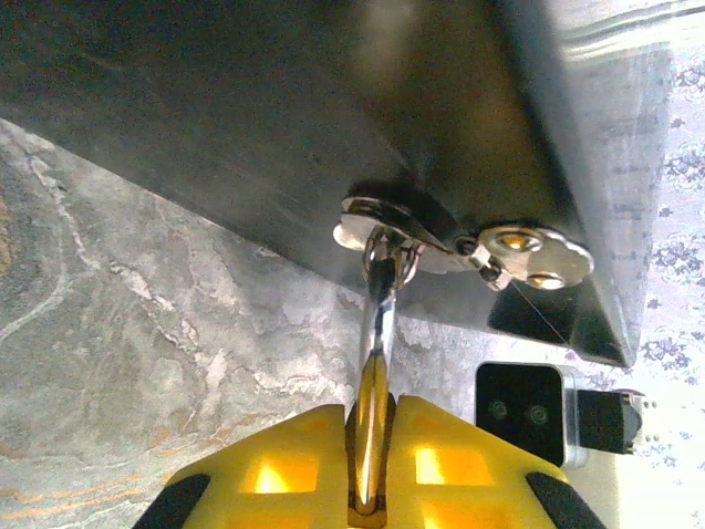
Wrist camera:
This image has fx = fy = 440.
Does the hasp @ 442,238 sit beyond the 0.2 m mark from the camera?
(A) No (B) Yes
A
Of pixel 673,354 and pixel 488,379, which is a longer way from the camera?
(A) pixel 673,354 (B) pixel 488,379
A
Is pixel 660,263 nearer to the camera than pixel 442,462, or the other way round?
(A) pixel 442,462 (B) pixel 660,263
A
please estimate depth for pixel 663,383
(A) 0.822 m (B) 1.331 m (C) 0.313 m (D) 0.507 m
D
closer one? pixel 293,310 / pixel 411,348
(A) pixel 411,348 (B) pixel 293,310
B
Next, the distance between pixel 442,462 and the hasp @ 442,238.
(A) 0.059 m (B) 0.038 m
B
